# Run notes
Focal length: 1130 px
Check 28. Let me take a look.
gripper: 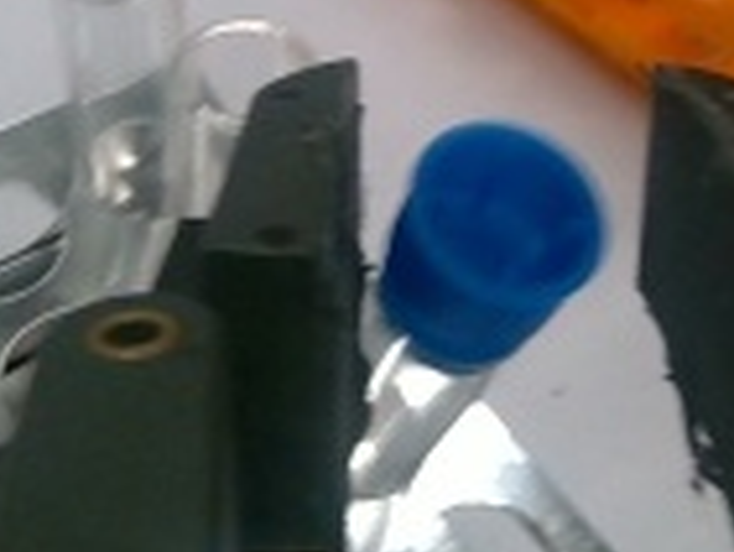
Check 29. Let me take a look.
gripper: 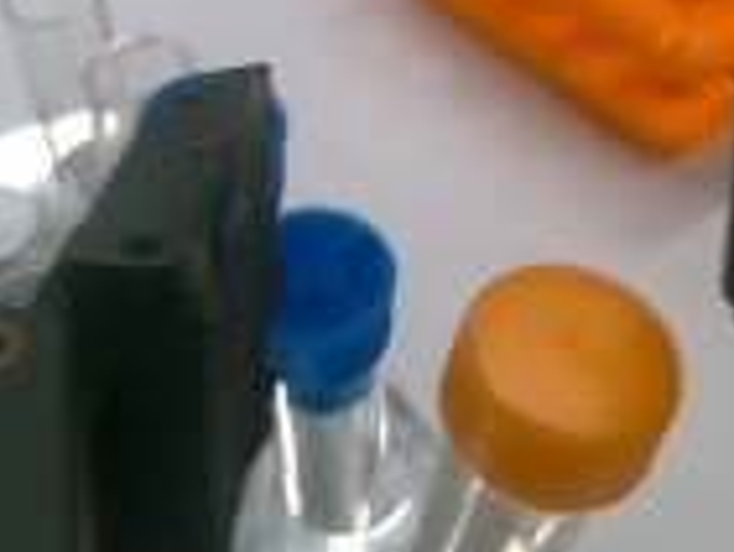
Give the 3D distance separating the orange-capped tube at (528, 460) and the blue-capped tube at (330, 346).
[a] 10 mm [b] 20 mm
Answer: b
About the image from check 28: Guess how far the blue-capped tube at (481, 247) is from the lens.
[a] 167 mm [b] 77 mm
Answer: b
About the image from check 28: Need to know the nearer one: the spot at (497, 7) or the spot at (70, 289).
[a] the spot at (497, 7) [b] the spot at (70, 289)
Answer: b
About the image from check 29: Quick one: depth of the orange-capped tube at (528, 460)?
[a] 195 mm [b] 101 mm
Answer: b
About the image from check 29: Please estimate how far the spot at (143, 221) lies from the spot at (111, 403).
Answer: 12 mm
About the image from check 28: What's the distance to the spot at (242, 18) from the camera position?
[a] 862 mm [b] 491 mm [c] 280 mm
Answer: c
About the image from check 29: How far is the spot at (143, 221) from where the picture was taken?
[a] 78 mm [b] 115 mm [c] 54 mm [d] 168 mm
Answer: a
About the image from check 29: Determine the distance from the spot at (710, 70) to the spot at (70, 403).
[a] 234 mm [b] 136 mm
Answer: a
